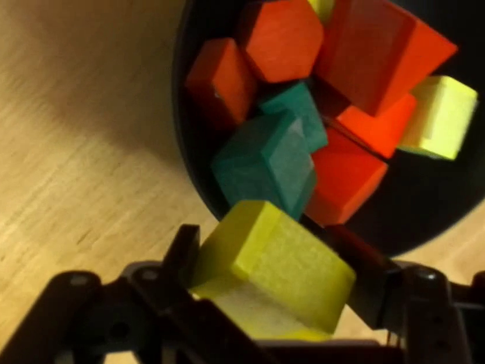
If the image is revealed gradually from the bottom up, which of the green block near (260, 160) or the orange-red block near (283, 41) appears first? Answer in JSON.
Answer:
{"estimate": "the green block"}
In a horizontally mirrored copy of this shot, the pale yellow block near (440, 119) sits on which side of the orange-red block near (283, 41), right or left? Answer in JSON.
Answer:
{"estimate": "left"}
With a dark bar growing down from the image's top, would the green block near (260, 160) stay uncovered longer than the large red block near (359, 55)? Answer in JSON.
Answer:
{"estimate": "yes"}
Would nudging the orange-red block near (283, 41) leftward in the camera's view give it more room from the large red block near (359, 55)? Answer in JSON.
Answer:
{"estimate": "yes"}
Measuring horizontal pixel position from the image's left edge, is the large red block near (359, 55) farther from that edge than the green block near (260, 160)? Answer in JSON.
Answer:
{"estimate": "yes"}
